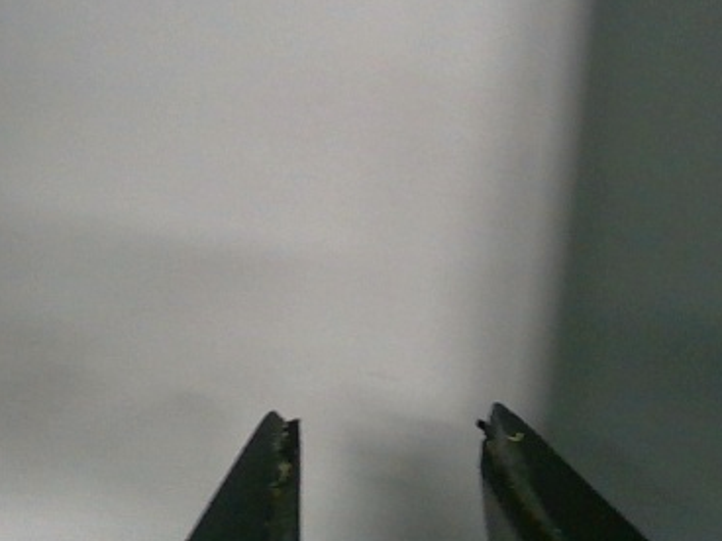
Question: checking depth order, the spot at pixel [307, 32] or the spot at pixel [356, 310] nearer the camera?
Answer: the spot at pixel [356, 310]

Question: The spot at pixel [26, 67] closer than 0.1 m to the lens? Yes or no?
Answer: no

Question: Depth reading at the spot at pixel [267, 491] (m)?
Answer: about 0.079 m

